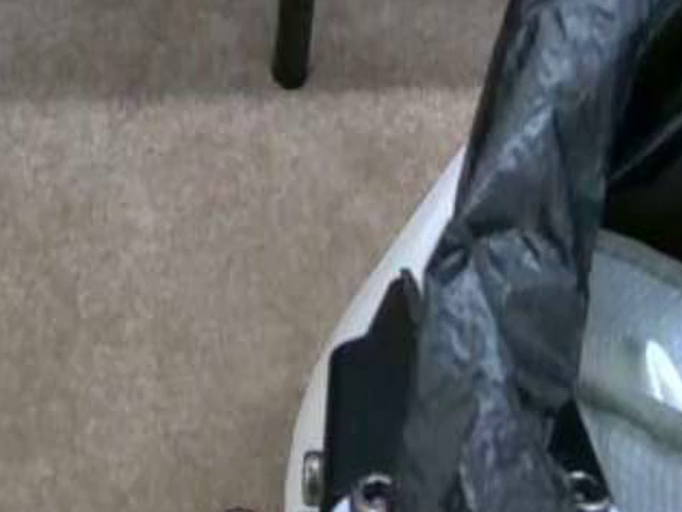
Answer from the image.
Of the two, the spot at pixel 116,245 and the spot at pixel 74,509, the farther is the spot at pixel 116,245.
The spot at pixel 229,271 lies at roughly 45.8 cm from the camera.
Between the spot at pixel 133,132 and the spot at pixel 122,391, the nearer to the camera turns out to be the spot at pixel 122,391.
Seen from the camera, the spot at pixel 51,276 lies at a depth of 43.7 cm.
